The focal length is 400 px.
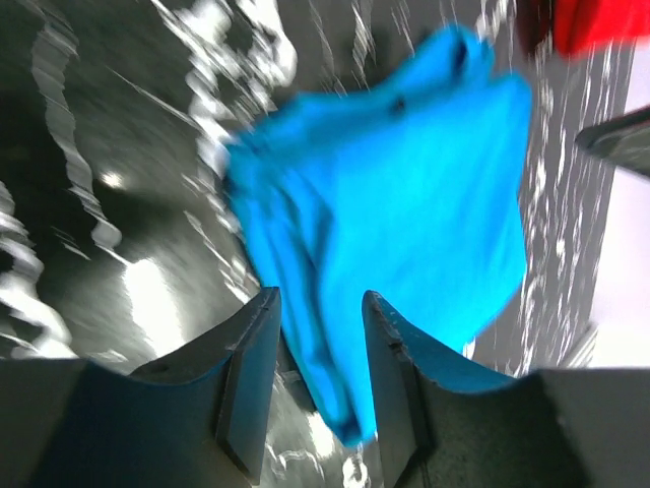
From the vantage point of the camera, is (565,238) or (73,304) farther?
(565,238)

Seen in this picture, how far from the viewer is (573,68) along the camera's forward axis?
1.339ft

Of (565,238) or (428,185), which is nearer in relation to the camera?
(428,185)

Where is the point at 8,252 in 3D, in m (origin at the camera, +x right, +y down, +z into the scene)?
(-0.114, 0.002, 0.141)

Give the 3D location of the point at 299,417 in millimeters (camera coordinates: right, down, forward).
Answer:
(-18, 113, 262)

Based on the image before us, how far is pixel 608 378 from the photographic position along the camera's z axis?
0.033 meters

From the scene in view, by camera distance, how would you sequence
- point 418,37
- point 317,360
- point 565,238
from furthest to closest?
point 565,238 → point 418,37 → point 317,360

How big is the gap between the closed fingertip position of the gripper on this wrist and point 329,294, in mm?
63

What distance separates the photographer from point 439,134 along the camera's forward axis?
0.769 ft

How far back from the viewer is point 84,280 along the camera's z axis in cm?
15.9

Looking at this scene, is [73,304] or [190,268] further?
[190,268]

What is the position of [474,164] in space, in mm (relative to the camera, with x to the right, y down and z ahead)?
(99, -56, 265)

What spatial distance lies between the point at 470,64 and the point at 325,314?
194 millimetres

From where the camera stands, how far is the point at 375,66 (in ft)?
0.759

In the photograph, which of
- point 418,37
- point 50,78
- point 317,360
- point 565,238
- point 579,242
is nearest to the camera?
point 50,78

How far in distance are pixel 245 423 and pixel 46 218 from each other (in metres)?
0.116

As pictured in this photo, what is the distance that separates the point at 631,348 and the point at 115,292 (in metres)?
0.891

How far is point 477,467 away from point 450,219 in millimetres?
231

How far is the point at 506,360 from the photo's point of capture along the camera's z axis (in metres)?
0.484

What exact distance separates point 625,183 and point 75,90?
726mm

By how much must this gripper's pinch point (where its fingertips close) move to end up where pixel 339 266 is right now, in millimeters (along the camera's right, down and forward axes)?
(9, -9, 59)

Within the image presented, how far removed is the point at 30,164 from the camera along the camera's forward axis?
0.455 feet

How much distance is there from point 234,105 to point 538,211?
0.380 metres

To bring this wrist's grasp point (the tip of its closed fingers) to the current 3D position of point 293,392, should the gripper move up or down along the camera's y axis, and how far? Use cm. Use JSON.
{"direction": "down", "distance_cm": 7.3}

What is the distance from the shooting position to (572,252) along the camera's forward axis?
54.9cm

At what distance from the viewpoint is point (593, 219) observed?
577 millimetres

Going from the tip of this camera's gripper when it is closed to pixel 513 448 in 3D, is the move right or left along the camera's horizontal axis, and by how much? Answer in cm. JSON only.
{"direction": "right", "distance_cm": 2.1}
